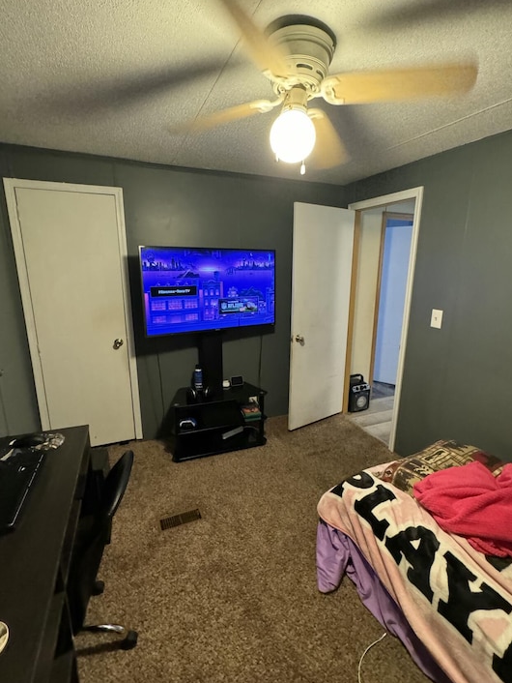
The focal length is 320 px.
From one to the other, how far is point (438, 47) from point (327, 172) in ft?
5.32

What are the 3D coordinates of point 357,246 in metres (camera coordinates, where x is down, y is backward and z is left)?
(-0.94, -3.12, -1.01)

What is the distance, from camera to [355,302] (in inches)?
133

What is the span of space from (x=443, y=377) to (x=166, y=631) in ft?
7.28

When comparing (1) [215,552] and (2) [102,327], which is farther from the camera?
(2) [102,327]

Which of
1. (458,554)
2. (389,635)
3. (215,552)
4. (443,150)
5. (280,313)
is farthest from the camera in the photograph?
(280,313)

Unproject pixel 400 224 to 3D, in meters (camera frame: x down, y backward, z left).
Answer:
(-1.46, -3.96, -1.82)

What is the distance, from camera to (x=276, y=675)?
4.16 feet

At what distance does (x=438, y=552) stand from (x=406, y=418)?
5.02 ft

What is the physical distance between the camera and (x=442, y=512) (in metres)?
1.36

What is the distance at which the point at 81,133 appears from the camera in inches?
78.3

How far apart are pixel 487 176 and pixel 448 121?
1.52 ft

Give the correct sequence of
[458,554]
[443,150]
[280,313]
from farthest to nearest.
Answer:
1. [280,313]
2. [443,150]
3. [458,554]

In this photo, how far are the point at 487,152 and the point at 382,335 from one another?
2.64 metres

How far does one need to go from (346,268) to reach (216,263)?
4.20 feet

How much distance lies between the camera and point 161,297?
8.15 feet

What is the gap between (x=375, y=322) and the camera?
366 cm

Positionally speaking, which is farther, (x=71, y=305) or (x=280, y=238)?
(x=280, y=238)

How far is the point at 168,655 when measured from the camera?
52.6 inches

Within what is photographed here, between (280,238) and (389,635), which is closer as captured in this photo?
(389,635)

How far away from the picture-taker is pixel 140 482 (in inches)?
93.0

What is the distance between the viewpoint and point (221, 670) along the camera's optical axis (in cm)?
128

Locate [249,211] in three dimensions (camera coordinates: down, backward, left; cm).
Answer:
(-119, -292, 5)
